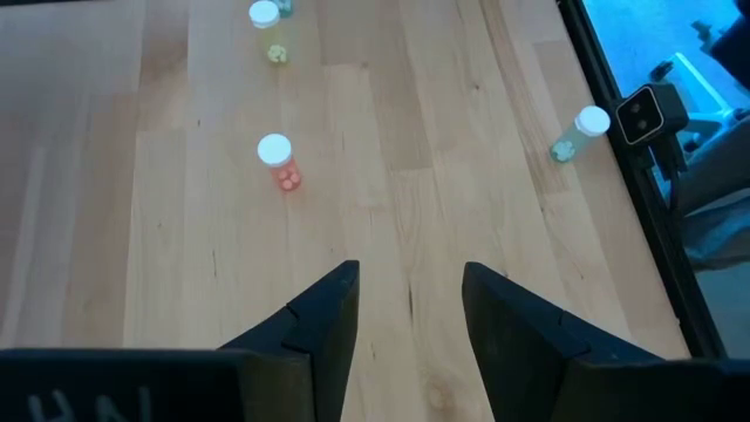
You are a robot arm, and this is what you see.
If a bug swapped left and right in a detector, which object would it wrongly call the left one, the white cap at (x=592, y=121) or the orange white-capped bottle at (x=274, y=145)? the white cap
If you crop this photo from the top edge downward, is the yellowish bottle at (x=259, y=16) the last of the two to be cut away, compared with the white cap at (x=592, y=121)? no
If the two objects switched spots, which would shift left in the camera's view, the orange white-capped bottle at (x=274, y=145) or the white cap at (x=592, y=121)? the white cap
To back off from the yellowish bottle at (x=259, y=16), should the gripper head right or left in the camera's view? right
